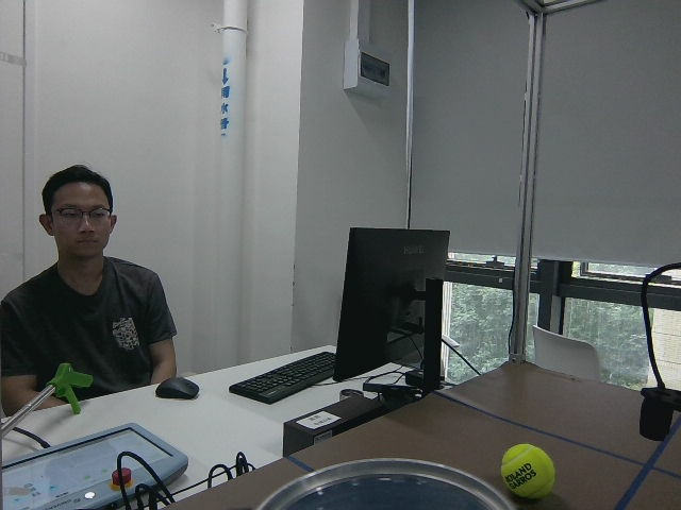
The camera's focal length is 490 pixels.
How much is the distance from the surface at <63, 115> to the surface at <83, 46>?
approx 0.33 meters
Can you tell me whether the surface at <400, 388> or the surface at <346, 423> is closer to the camera?
The surface at <346, 423>.
What is the depth value of the surface at <559, 244>?
Estimated at 2.52 meters.
Camera-to-surface at <83, 46> range?
Its depth is about 2.19 meters.
Please compute the straight-line distance between the surface at <559, 244> and the surface at <346, 423>.
Straight line: 1.94 meters.
Please report the distance between the lens and the surface at <268, 219>.
Close to 2.46 meters.
I'm trying to tell which is farther from the camera, the surface at <63, 115> or the surface at <393, 202>.
The surface at <393, 202> is deeper.
